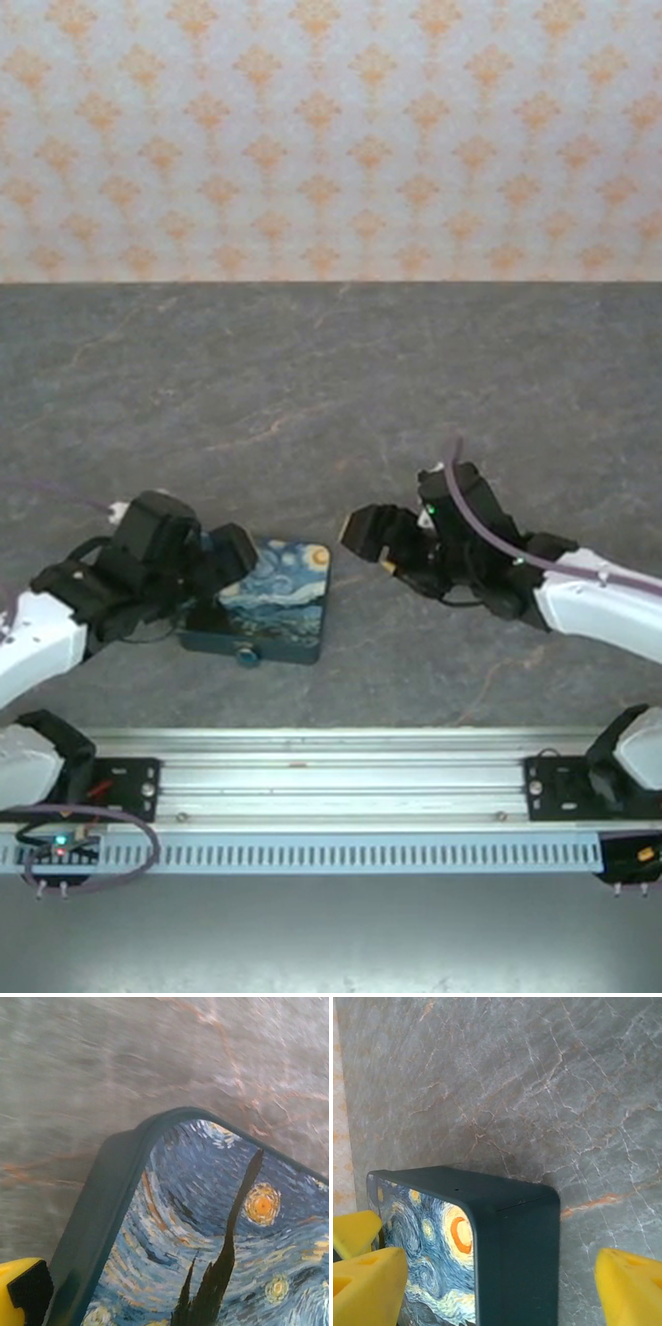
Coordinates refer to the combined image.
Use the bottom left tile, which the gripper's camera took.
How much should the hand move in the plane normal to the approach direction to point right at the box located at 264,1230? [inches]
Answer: 0.7 inches right, then 0.6 inches up
